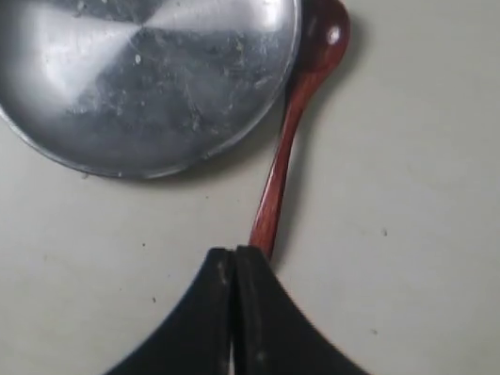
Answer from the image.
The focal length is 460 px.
1. Gripper-to-dark reddish wooden spoon alignment offset, please. [inches] Roughly is fine.
right: 2 inches, up: 2 inches
2. Say the depth of the dark reddish wooden spoon. [inches] Roughly is fine.
11 inches
